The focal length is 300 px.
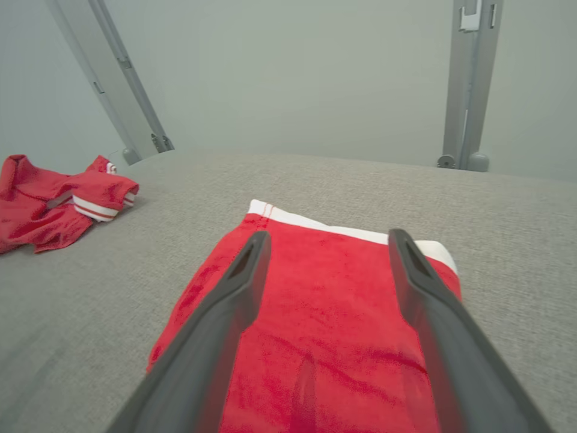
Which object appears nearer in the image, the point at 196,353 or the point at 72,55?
the point at 196,353

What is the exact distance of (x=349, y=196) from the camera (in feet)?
1.042

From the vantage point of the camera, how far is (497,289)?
18.6cm

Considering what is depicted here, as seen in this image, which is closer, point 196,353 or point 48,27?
point 196,353

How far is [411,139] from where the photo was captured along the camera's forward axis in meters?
0.629

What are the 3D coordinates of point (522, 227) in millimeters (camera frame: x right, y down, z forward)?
(197, 9, 228)

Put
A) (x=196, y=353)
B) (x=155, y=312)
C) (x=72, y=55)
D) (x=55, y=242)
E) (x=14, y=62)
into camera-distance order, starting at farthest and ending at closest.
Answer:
(x=72, y=55) > (x=14, y=62) > (x=55, y=242) > (x=155, y=312) > (x=196, y=353)

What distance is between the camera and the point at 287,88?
0.728 metres

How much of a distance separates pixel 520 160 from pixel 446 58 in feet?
0.820

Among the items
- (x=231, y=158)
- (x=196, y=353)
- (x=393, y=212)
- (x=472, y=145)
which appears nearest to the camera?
(x=196, y=353)

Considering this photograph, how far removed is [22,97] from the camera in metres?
0.813

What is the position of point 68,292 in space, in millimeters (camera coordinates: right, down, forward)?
(-213, 74, 303)

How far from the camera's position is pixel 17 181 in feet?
1.354

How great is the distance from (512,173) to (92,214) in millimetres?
729

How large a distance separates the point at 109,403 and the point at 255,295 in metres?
0.186

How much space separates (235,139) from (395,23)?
567 millimetres

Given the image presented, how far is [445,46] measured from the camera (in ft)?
1.625

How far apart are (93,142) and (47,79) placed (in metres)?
0.198

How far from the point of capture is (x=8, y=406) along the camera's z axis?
226 millimetres

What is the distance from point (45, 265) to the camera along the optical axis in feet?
1.162

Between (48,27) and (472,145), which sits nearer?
(472,145)

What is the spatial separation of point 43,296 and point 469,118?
27.70 inches

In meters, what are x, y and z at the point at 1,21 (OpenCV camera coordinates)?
(-0.704, -0.477, 0.740)
